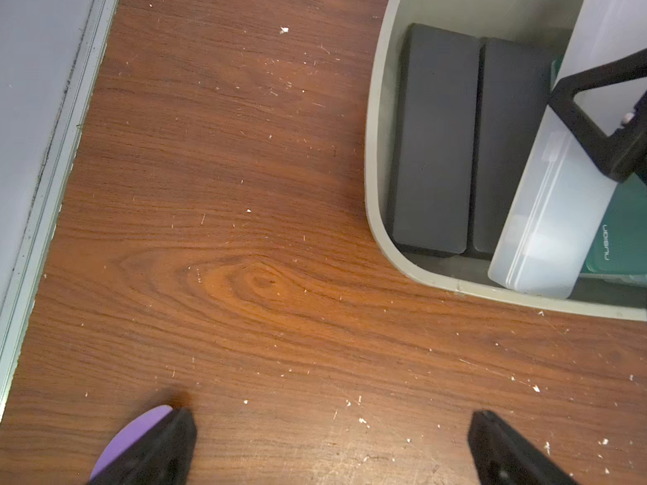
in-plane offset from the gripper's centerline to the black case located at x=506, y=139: 16.2 cm to the right, then 5.8 cm up
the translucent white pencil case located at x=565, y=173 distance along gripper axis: 12.9 cm
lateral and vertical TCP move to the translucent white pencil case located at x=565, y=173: 16.0 cm to the right, then 4.6 cm up
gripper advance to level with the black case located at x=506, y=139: 21.0 cm
